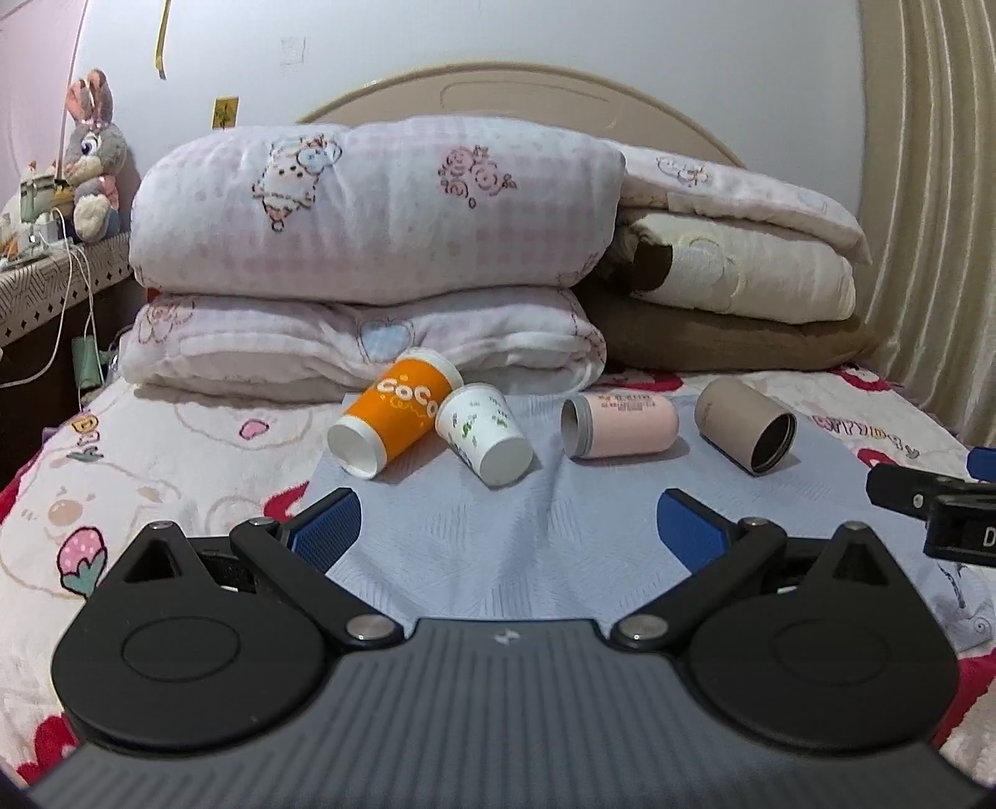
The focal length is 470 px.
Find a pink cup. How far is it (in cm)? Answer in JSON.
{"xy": [619, 427], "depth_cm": 42.5}
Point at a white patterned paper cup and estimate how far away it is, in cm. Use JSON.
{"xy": [482, 432], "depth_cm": 39.1}
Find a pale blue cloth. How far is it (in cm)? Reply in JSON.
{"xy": [498, 548], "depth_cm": 32.6}
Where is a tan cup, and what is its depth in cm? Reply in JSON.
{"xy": [744, 432], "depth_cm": 41.7}
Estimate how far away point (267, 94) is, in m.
0.877
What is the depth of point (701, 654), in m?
0.051
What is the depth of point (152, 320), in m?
0.447
